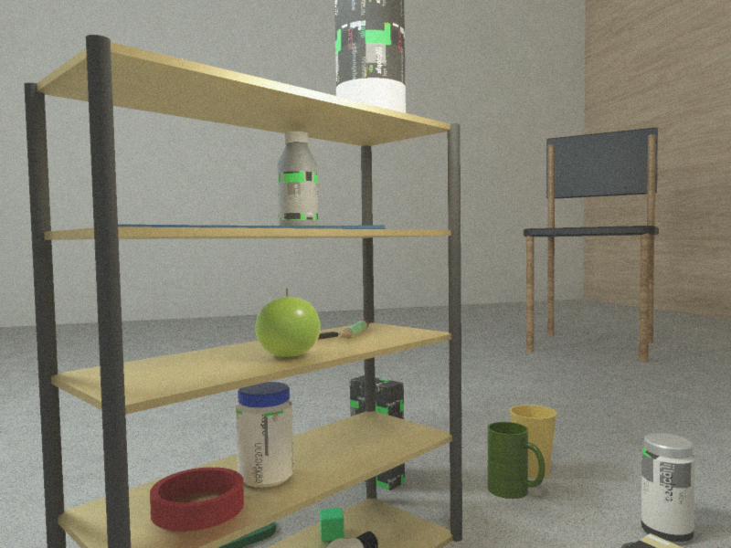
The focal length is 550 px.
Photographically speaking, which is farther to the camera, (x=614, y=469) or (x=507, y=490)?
(x=614, y=469)

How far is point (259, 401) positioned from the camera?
598 millimetres

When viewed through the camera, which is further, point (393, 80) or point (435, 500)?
point (435, 500)

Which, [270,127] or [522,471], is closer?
[270,127]

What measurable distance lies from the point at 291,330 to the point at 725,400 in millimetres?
1321

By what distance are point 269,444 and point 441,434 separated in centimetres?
27.1

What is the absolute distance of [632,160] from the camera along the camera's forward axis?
7.193 feet

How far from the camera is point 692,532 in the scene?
0.751m

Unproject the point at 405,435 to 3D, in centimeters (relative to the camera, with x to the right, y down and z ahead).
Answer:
(5.5, 22.4, 76.4)

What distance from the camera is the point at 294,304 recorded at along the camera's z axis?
597 mm

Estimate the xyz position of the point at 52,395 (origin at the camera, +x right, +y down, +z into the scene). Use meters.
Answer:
(-0.309, 0.119, 0.543)

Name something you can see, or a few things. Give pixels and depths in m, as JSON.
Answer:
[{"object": "mug", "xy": [511, 460], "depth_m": 0.886}, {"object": "jar", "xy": [264, 434], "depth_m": 0.598}, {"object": "bottle", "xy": [297, 183], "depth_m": 0.690}]

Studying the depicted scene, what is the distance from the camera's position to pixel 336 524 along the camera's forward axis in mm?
757

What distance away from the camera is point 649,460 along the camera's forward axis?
0.761 meters

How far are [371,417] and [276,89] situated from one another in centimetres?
51.3

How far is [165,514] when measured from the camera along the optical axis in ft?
1.702

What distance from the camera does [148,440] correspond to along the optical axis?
1.181 meters

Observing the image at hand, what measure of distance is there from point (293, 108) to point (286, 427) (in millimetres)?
354
